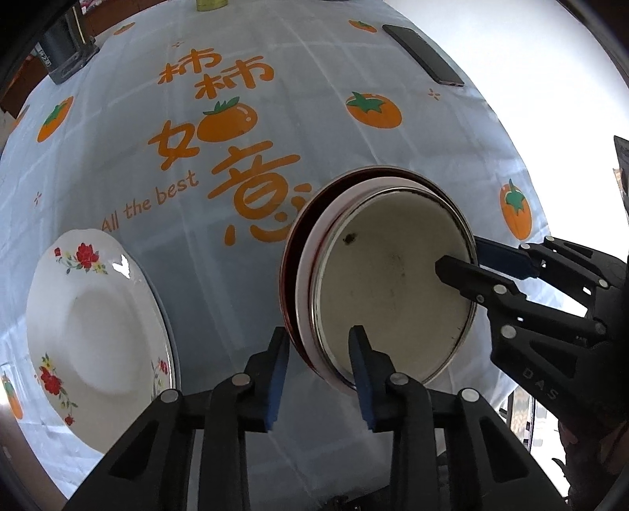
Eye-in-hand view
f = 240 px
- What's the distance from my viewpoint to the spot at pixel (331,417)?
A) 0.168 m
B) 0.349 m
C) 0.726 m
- A) 0.168 m
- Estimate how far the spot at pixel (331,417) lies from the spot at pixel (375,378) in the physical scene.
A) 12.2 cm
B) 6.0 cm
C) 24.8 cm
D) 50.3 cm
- A) 12.2 cm
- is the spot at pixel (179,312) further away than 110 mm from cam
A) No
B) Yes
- B) Yes
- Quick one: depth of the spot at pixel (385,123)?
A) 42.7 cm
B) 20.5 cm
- B) 20.5 cm
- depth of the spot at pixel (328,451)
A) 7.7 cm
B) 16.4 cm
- B) 16.4 cm
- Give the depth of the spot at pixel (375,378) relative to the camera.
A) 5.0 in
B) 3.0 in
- B) 3.0 in
